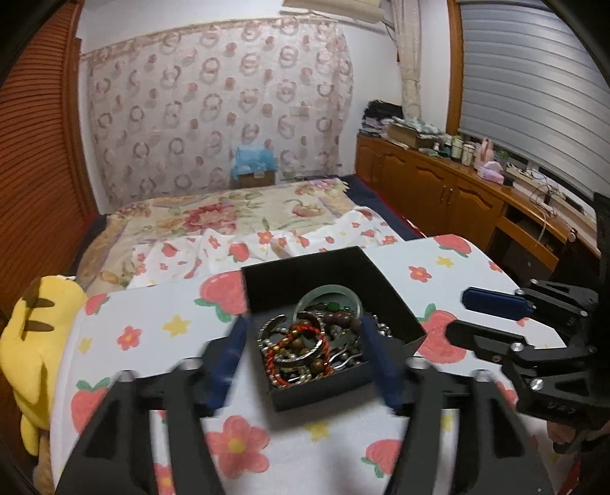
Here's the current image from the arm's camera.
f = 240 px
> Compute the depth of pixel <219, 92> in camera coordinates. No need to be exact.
142 cm
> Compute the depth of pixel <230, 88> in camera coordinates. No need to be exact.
143 cm
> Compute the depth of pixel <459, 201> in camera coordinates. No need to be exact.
115 cm
